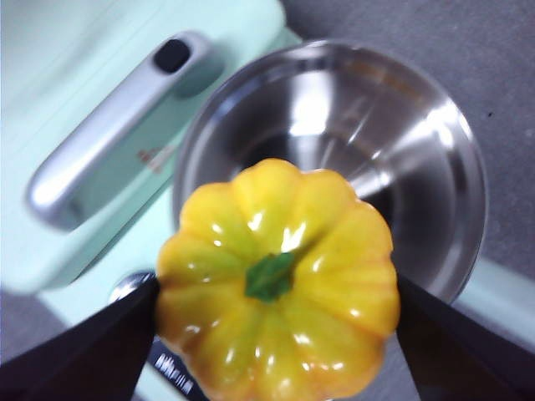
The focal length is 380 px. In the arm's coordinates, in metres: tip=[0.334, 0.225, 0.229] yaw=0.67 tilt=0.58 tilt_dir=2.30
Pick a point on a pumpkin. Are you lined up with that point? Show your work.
Pumpkin: at (281, 288)
Spot straight below the gripper: (277, 289)
Gap right in the picture ≈ 0.001 m
Gap up in the picture ≈ 0.002 m
Picture right, in the arm's axes = (cos(yaw), sin(yaw)) = (cos(0.67), sin(0.67)) = (0.784, 0.621)
Picture up, in the arm's axes = (-sin(yaw), cos(yaw)) = (-0.621, 0.784)
Move = gap right × picture right + gap up × picture up = 0.001 × (0.784, 0.621) + 0.002 × (-0.621, 0.784) = (0.000, 0.002) m
Goal = tip + move = (0.334, 0.225) + (0.000, 0.002) = (0.334, 0.227) m
Length of the move = √(0.000² + 0.002²) = 0.002 m
Lined up (within 0.02 m)? 0.002 < 0.02, so yes
